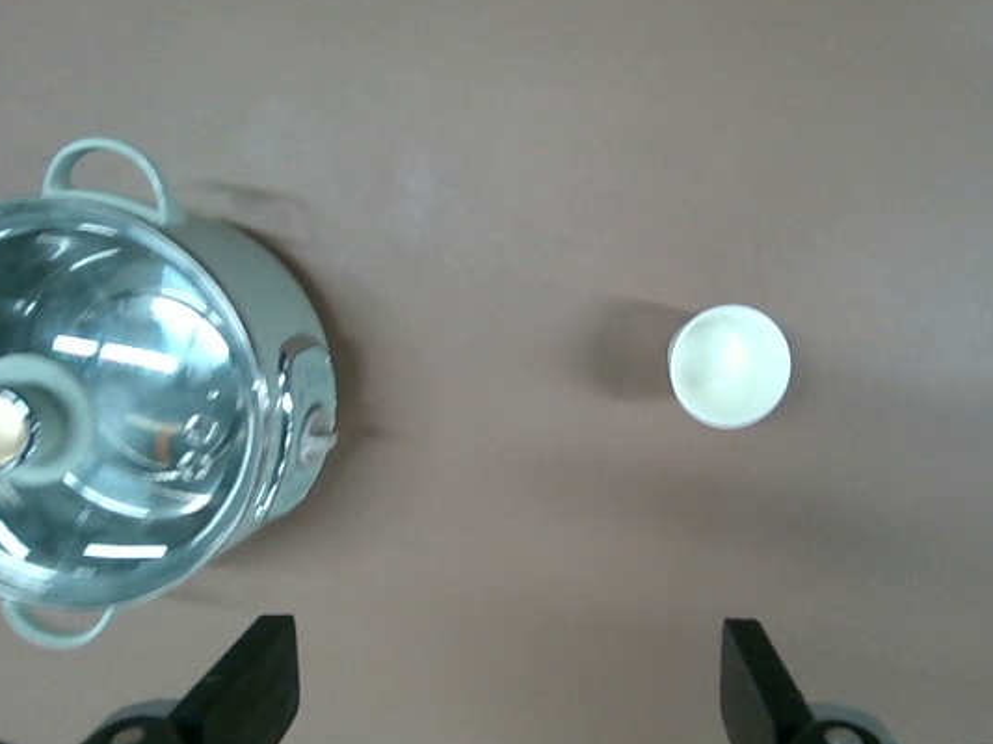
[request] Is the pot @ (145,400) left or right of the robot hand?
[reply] Easy: left.
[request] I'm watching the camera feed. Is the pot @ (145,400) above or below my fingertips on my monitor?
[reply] The pot @ (145,400) appears above the fingertips in the image.
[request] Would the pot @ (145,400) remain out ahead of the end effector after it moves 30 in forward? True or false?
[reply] False.
